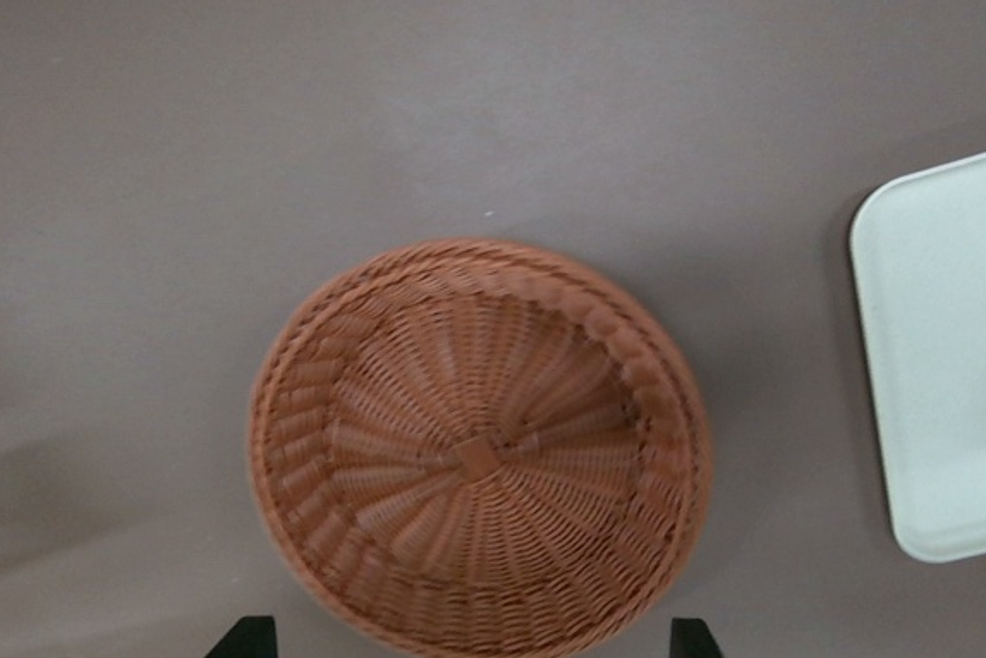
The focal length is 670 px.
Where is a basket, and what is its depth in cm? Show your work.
Pixel: (480, 444)
Opposite edges: (249, 452), (710, 452)
Span in pixels = 710 - 249 = 461 px
Real span ≈ 28.7 cm
Distance from the camera = focal length × real span / span in pixels = 670 × 28.7 / 461 = 41.7 cm
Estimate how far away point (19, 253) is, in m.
0.45
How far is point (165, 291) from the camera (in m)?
0.45
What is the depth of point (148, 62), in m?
0.41
